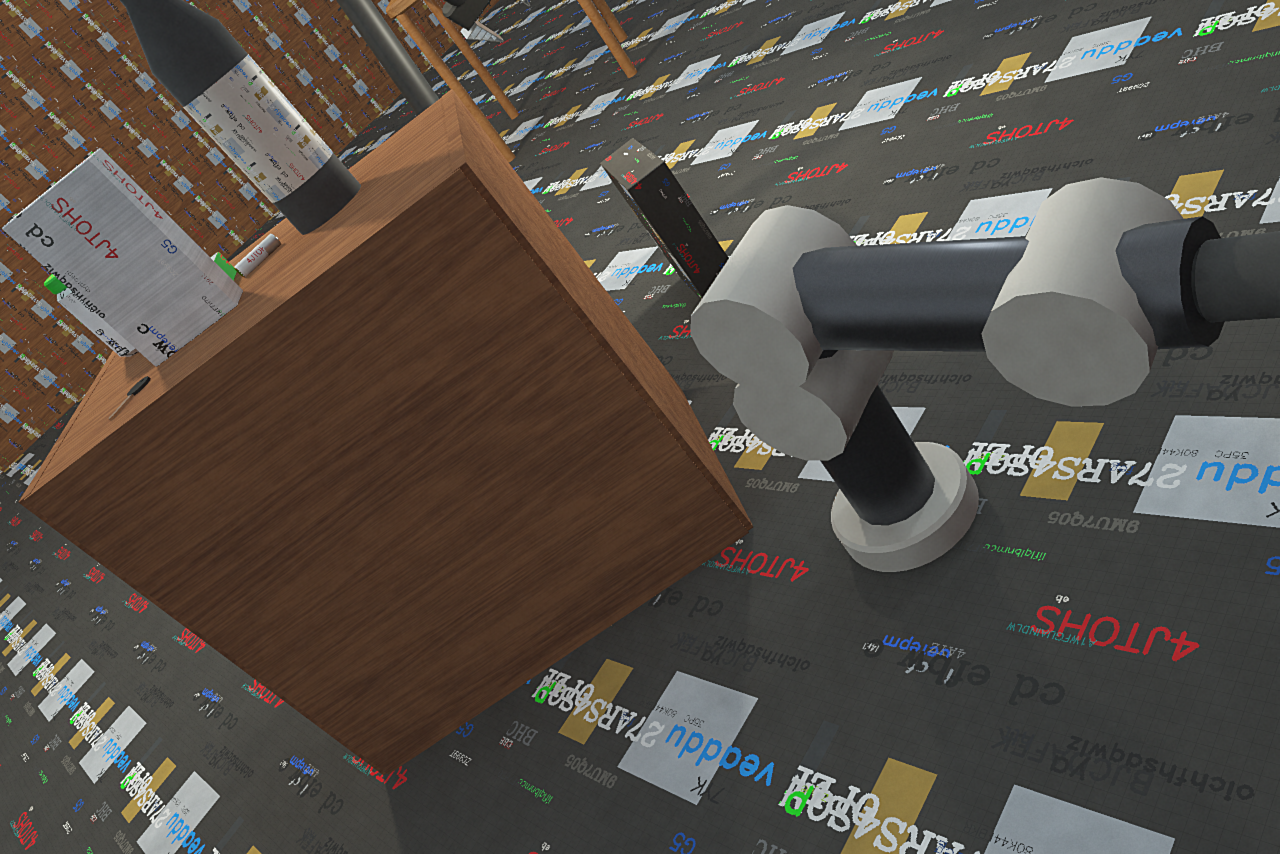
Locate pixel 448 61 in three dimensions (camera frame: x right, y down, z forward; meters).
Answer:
(-0.836, -1.595, 4.411)

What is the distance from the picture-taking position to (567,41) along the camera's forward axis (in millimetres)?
3267

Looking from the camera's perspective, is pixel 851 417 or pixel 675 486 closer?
pixel 851 417

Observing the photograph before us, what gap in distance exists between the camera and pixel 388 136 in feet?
12.929

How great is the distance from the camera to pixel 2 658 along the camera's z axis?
213.4 cm

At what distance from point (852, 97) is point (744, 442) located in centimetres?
78.7

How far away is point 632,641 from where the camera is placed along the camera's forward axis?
101.9 cm

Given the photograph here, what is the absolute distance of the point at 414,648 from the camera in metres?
1.021

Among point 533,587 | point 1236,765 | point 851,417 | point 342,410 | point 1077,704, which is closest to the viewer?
point 1236,765

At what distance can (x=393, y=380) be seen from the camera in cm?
87.9

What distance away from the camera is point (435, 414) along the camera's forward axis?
35.53 inches

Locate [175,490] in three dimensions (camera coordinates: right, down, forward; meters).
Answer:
(-0.408, 0.056, 0.888)

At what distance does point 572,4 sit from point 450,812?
129.73 inches

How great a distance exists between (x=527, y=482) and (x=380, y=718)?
31.8cm

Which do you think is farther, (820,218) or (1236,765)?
(820,218)

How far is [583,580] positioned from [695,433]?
0.207 m

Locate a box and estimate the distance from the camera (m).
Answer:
[125, 258], 0.886 m

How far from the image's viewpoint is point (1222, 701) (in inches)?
25.58
